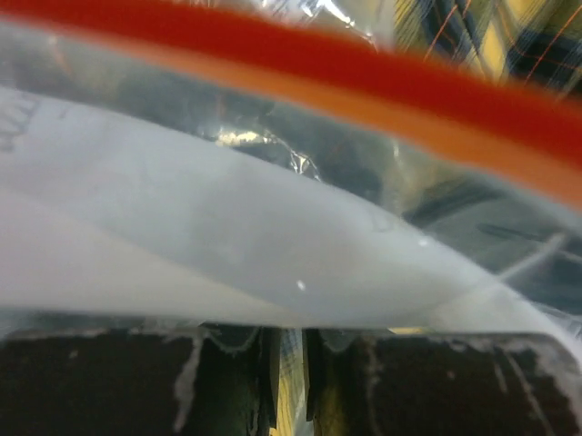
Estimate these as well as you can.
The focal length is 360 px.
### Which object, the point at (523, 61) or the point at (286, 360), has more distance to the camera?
The point at (523, 61).

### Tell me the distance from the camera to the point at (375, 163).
0.214 meters.

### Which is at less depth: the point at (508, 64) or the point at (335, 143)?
The point at (335, 143).

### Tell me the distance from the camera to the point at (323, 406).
0.060 meters.

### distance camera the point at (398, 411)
0.029 meters.

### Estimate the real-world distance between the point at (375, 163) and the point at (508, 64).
0.283 meters.

